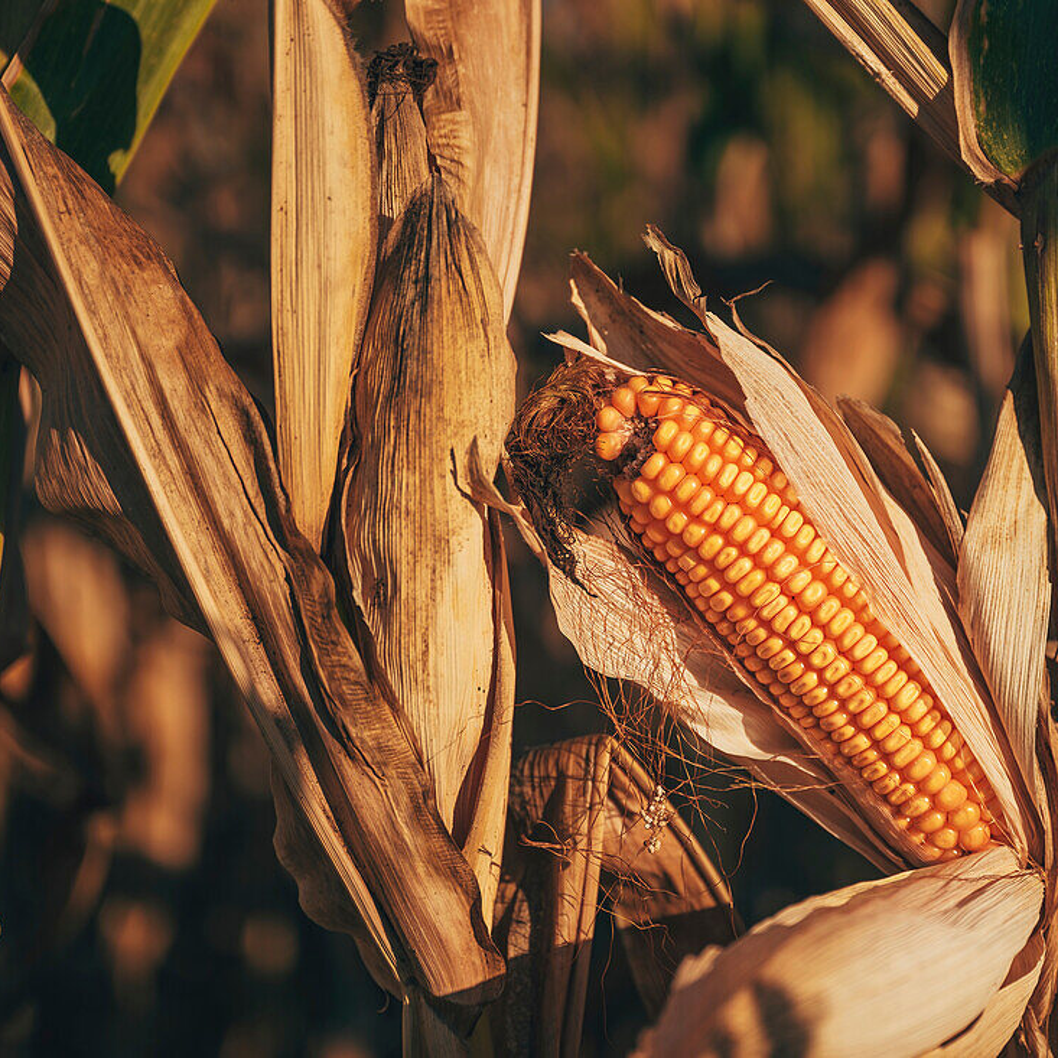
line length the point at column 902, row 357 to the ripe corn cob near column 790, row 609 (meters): 0.178
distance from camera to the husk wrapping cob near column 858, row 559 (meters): 0.318
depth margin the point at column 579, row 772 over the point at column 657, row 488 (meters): 0.055
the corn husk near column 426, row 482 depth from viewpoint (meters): 0.300
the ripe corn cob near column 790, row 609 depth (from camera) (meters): 0.310
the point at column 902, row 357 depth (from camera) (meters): 0.442
